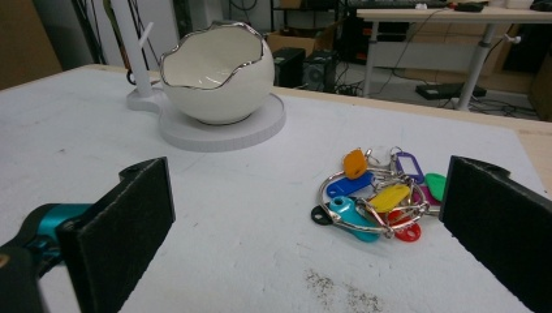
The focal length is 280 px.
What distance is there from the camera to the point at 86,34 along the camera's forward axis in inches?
48.37

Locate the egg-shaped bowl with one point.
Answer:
(215, 78)

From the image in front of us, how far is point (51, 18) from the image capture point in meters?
1.893

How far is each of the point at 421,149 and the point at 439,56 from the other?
5.682 feet

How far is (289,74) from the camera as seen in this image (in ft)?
5.657

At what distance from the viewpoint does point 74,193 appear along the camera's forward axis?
0.267m

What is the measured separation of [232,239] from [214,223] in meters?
0.024

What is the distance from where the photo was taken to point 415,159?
0.289 m

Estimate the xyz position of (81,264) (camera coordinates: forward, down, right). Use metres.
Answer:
(0.052, 0.020, -0.036)

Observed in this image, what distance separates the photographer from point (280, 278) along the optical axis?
0.621 ft

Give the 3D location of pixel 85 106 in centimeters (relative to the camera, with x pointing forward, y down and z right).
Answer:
(44.1, -7.8, -30.0)

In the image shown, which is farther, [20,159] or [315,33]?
[315,33]

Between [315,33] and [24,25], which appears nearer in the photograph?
[24,25]

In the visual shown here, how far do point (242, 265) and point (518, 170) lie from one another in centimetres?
28.2

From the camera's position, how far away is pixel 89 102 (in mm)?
454

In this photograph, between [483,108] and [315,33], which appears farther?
[315,33]

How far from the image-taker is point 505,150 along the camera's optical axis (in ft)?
1.002

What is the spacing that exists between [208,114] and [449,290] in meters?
0.265
